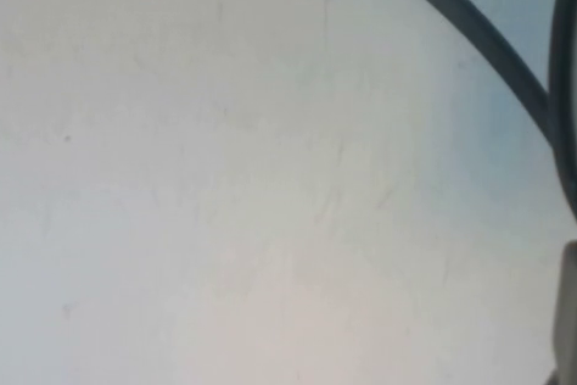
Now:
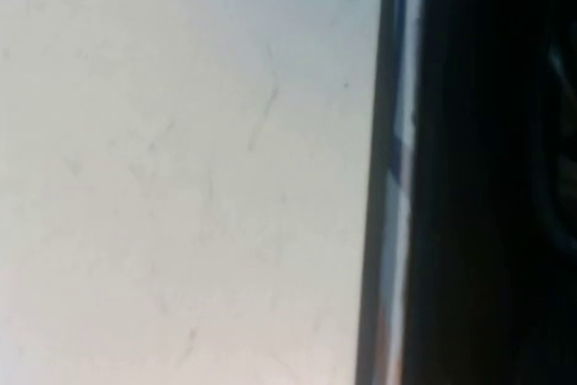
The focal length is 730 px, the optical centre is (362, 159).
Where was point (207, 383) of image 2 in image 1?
out of view
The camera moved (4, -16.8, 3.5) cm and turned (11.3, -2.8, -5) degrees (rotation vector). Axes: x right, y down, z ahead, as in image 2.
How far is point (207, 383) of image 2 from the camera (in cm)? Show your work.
In image 1: out of view, so can't triangulate
Depth by eye: about 13.8 cm
